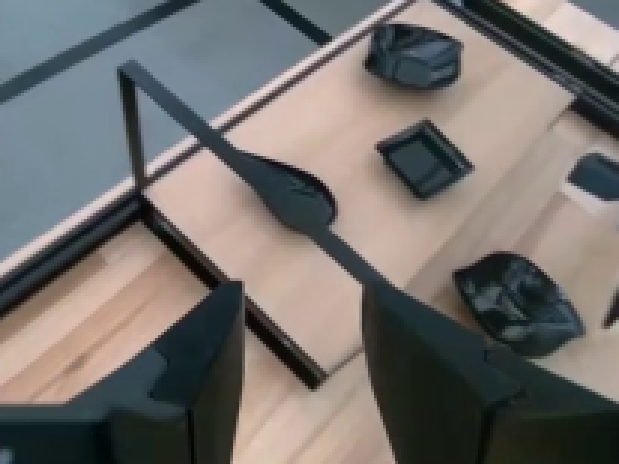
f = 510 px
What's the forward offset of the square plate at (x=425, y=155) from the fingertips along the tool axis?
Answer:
~33.3 cm
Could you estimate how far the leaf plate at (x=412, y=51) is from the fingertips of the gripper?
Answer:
~41.7 cm
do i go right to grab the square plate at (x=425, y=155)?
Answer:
yes
